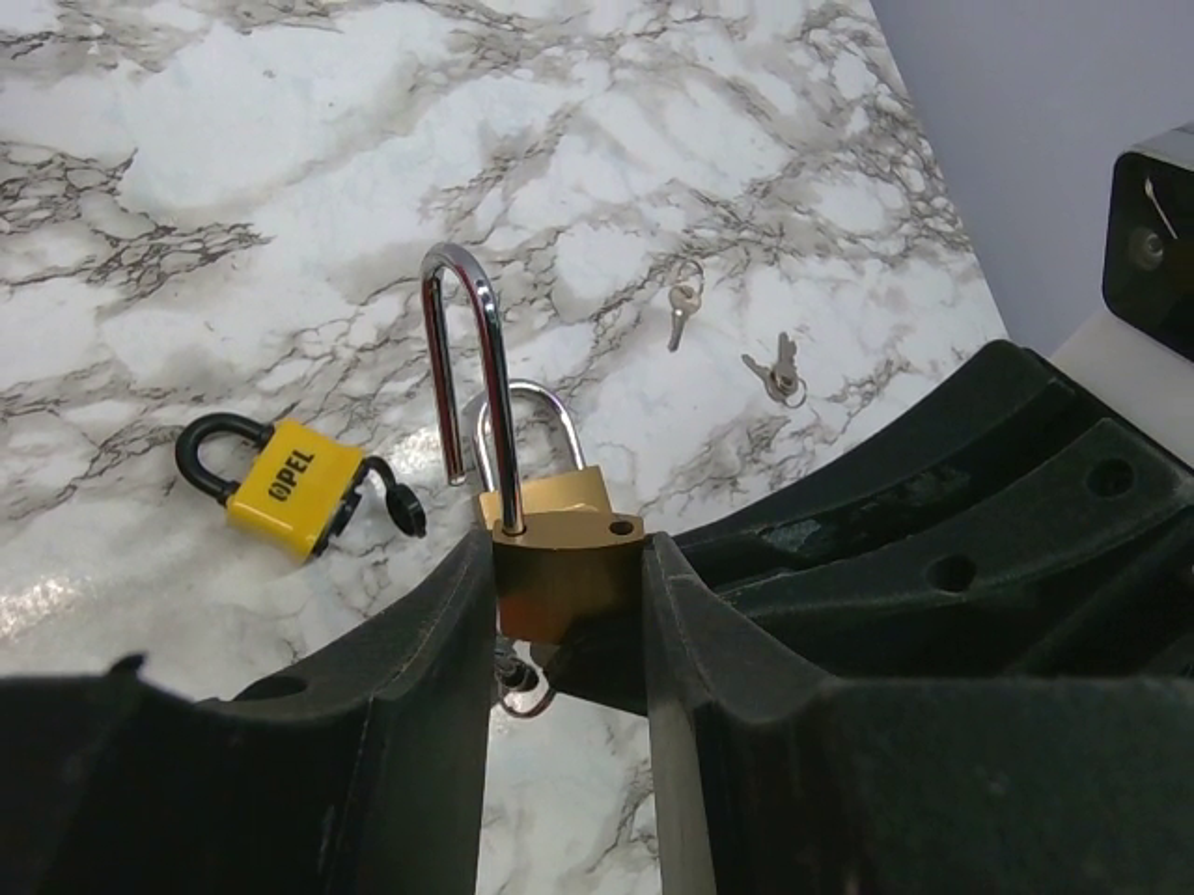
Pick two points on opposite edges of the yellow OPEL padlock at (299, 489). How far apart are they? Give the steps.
Physical span ≈ 4.4 cm
Opposite edges: (274, 539), (326, 436)
Span in the image = √((326 - 274)² + (539 - 436)²) = 115 px
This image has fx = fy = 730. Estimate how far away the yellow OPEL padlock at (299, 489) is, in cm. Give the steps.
Distance = focal length × physical span / span in the image = 730 × 4.4 / 115 = 27.9 cm
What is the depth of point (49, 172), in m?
0.276
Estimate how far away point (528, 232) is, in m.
0.386
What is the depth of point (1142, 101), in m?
0.536
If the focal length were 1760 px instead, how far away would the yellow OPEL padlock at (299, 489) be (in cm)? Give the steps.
Distance = focal length × physical span / span in the image = 1760 × 4.4 / 115 = 67.3 cm
